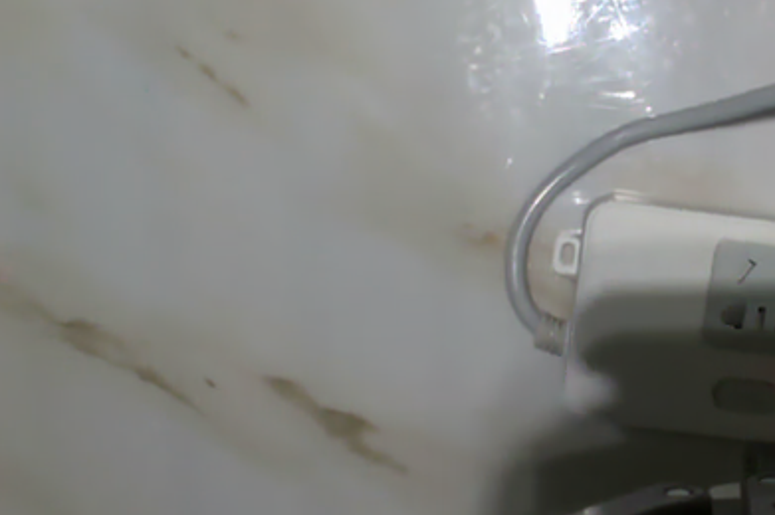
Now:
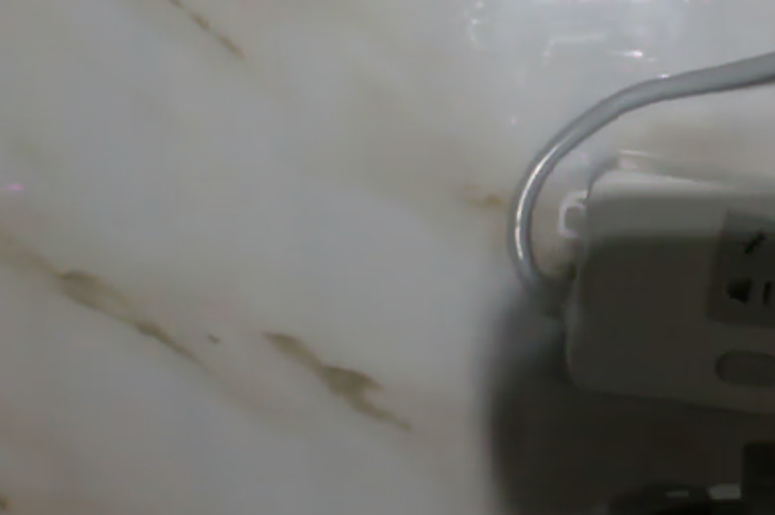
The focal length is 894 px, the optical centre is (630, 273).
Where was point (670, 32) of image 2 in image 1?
[660, 73]
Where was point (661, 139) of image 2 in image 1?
[653, 175]
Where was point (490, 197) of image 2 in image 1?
[487, 234]
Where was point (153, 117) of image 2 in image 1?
[159, 164]
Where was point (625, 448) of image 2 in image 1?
[625, 487]
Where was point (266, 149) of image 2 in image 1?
[268, 193]
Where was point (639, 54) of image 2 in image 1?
[631, 95]
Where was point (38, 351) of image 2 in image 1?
[36, 399]
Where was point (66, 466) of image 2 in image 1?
out of view
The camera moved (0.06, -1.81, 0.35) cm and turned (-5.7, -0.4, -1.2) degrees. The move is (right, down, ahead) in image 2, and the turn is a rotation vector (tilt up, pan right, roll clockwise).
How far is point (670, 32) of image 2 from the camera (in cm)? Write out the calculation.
Same point in image 1: (660, 73)
Lens distortion: small
With the camera's turn undone = (660, 73) rotated by (5.7, 0.4, 1.2) degrees = (672, -22)
Parallax in y = -22 - 32 = -54 px
Pixels from centre = -22 - 273 = -295 px
Depth = (focal length · move down - pixels from centre · move ahead) / parallax = (894 · (-1.81) - (-295) · 0.35) / (-54) = (-1618.14 - (-103.25)) / (-54) = -1514.89 / (-54) = 28.1 cm
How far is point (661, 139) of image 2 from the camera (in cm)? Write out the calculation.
Same point in image 1: (653, 175)
Lens distortion: small
With the camera's turn undone = (653, 175) rotated by (5.7, 0.4, 1.2) degrees = (663, 84)
Parallax in y = 84 - 139 = -55 px
Pixels from centre = 84 - 273 = -189 px
Depth = (focal length · move down - pixels from centre · move ahead) / parallax = (894 · (-1.81) - (-189) · 0.35) / (-55) = (-1618.14 - (-66.15)) / (-55) = -1551.99 / (-55) = 28.2 cm
